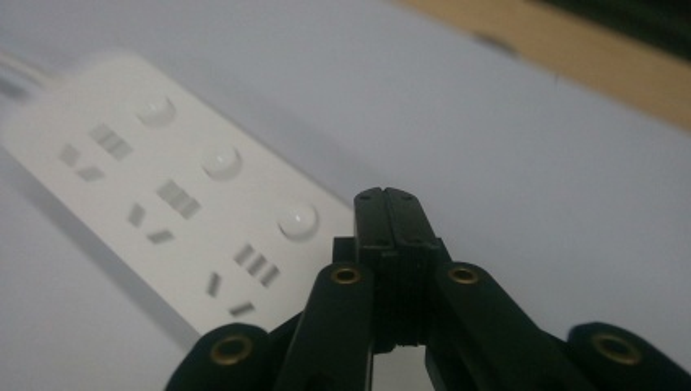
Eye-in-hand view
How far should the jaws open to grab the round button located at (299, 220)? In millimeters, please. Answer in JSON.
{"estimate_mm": 14}
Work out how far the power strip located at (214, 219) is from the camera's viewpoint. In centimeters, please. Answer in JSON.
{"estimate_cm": 13.1}
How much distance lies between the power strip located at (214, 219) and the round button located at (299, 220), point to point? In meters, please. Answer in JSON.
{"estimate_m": 0.031}
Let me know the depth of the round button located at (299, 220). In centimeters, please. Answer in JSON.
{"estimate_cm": 13.2}
